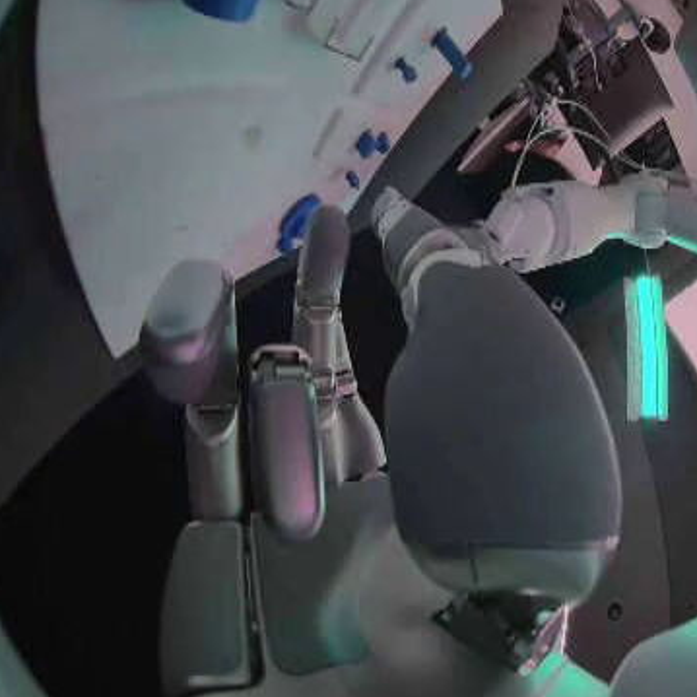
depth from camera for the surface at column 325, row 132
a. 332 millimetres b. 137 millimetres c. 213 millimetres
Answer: c. 213 millimetres
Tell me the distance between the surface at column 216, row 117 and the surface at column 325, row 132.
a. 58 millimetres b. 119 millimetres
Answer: b. 119 millimetres
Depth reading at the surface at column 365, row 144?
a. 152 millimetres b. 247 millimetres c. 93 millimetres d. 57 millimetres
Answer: b. 247 millimetres
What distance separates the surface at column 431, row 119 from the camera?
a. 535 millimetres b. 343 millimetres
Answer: b. 343 millimetres
